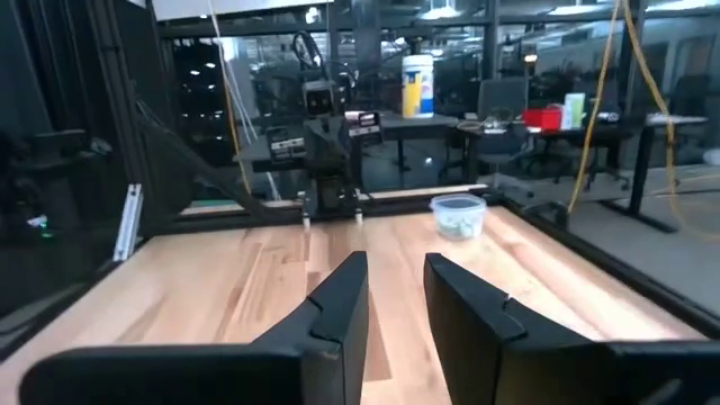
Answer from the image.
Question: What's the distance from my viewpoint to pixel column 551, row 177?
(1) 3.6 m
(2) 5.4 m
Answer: 1

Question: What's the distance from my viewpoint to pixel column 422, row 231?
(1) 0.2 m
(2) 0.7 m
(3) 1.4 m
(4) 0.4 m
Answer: 2

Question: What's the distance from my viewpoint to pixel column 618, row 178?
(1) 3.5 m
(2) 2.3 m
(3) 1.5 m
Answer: 1

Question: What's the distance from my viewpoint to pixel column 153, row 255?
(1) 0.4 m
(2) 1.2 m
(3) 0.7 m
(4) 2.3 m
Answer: 3

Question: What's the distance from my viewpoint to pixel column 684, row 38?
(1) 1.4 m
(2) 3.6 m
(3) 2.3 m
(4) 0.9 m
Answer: 2

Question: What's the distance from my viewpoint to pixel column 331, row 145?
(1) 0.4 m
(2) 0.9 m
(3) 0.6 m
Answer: 3

